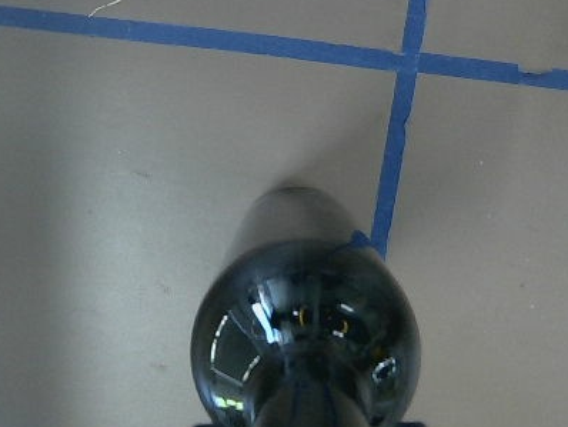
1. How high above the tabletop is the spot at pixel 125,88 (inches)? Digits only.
0.0
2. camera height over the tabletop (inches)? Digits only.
13.5
